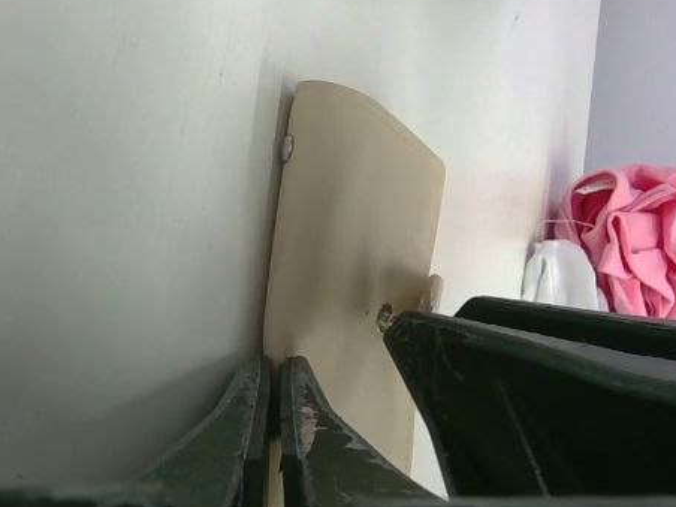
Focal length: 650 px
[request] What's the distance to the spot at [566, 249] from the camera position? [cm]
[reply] Looks like 45.6 cm.
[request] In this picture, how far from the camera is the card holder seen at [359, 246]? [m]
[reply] 0.167 m, roughly.
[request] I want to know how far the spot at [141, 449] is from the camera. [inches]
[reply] Maybe 4.5 in.
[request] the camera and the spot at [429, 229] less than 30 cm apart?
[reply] Yep
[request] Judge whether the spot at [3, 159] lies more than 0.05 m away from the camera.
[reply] Yep
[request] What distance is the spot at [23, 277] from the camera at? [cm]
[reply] Roughly 9.1 cm from the viewpoint.
